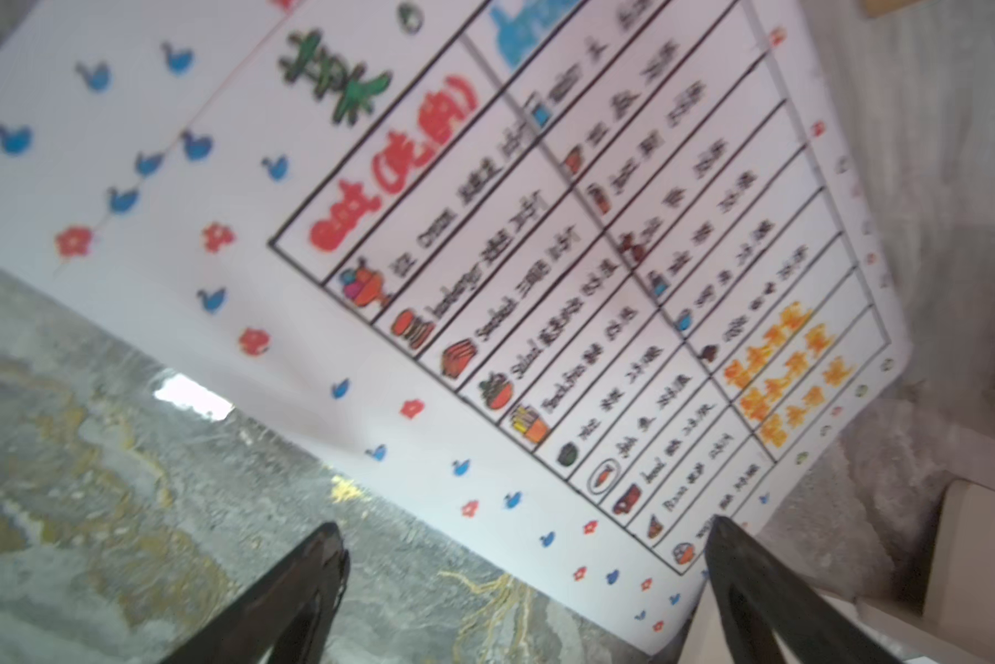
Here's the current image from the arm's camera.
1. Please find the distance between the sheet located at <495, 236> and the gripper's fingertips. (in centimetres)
Roughly 7.9 centimetres
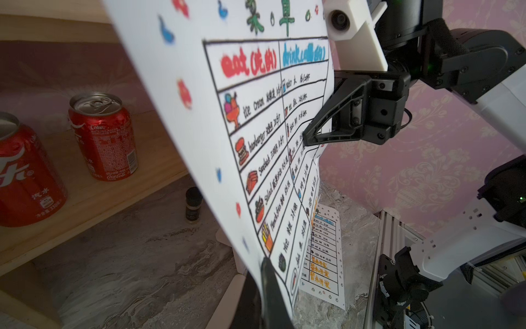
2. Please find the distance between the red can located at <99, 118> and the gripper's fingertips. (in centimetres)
Roughly 25.7 centimetres
